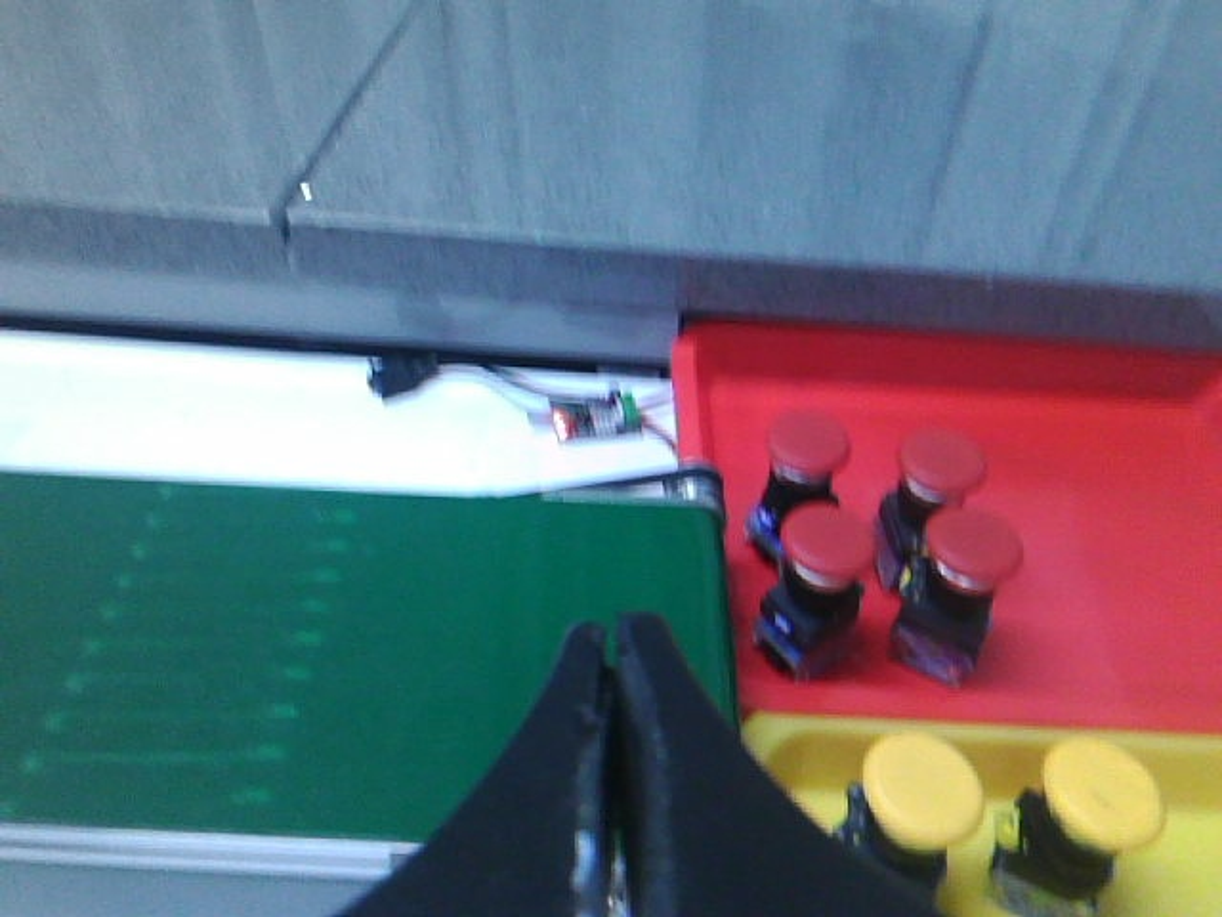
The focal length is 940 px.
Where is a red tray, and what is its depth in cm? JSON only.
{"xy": [1100, 438], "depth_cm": 53.6}
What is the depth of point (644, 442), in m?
0.530
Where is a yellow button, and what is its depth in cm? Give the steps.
Location: (923, 788)
Edges: (875, 814), (969, 762)
Apparent size = sqrt((969 - 875)^2 + (814 - 762)^2) = 107 px
True size: about 3.6 cm
Depth = focal length * true size / apparent size = 940 * 3.6 / 107 = 31.6 cm
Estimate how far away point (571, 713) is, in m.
0.089
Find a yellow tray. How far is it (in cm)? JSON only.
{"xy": [812, 755], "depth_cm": 37.0}
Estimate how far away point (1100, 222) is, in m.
0.552
